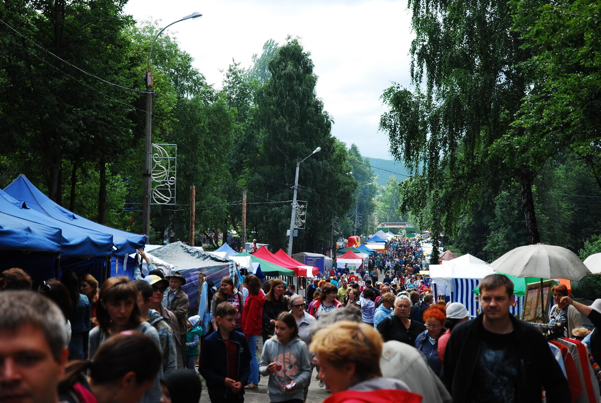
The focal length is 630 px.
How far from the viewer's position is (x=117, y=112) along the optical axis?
2411 cm

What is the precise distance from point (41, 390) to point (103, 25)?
76.8 ft

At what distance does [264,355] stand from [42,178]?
26.1 metres

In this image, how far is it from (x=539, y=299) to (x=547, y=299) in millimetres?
575

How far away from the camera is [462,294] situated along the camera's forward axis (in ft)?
62.4

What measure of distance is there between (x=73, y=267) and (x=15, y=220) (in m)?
3.45

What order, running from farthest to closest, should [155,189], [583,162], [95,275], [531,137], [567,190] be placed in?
[567,190]
[155,189]
[583,162]
[531,137]
[95,275]

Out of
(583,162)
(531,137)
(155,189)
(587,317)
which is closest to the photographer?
(587,317)

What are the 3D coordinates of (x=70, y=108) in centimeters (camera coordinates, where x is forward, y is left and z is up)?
(2220, 813, 328)

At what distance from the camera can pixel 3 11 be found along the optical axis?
59.8 feet

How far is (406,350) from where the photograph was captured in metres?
3.13

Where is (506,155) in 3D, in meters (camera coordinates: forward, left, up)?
(18.86, -6.16, 1.38)

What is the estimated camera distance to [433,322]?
22.8 feet

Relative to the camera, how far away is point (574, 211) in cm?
4328

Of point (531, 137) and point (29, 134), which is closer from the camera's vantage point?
point (531, 137)

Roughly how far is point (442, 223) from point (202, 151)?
25.4 meters

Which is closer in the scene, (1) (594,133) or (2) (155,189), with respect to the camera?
(1) (594,133)

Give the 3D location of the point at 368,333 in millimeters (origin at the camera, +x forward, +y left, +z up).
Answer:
(2592, -281, -544)

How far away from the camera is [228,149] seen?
162ft

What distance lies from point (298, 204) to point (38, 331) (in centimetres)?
4652

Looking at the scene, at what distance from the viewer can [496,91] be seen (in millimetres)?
20781

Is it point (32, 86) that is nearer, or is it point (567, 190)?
point (32, 86)

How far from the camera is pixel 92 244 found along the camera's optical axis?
35.7 feet
